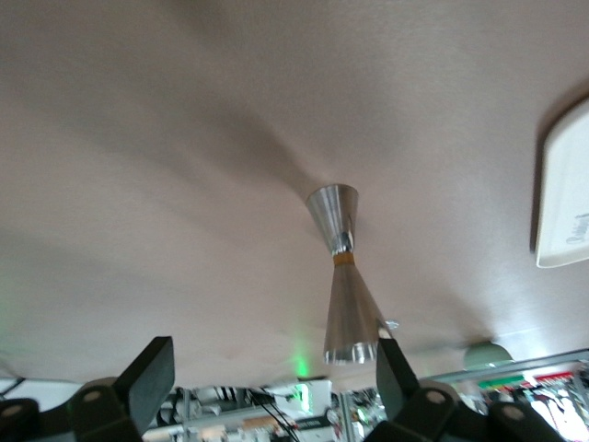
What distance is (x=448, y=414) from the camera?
0.10 metres

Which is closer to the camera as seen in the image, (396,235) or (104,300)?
(396,235)

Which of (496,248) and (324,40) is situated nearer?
(324,40)

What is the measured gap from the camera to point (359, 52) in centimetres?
16.9

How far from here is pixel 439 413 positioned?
97mm

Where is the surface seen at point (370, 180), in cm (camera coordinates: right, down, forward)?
(5.3, -3.2, 26.0)

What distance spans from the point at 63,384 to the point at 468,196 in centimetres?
88.3

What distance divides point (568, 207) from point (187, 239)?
1.142 feet

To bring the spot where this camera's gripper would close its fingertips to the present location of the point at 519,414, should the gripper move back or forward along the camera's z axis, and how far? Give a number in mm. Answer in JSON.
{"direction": "back", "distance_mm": 70}

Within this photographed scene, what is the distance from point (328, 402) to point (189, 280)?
0.98 m

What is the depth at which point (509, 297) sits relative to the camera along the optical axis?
0.59 meters

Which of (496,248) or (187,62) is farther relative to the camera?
(496,248)

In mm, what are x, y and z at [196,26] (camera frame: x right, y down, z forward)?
(-42, -83, 149)

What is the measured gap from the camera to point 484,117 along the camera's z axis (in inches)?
8.54

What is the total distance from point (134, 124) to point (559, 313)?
89.5cm

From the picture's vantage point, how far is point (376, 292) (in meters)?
0.48

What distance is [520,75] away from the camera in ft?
0.63

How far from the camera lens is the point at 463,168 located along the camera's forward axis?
260mm

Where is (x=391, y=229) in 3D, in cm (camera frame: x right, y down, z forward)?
(8.7, 0.4, 33.0)

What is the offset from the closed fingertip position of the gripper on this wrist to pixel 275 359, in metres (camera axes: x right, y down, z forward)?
(-0.040, 0.246, 0.651)

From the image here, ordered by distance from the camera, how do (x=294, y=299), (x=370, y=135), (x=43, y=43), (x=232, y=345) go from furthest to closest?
(x=232, y=345) → (x=294, y=299) → (x=370, y=135) → (x=43, y=43)

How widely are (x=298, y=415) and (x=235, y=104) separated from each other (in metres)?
1.18

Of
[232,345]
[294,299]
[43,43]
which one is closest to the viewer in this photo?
[43,43]

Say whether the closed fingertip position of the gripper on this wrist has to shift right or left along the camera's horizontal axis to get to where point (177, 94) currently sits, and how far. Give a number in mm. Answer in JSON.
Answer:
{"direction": "left", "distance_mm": 49}

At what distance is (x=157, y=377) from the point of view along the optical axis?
5.31 inches

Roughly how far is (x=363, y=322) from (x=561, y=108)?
0.18 metres

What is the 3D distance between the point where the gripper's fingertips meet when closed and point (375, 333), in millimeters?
68
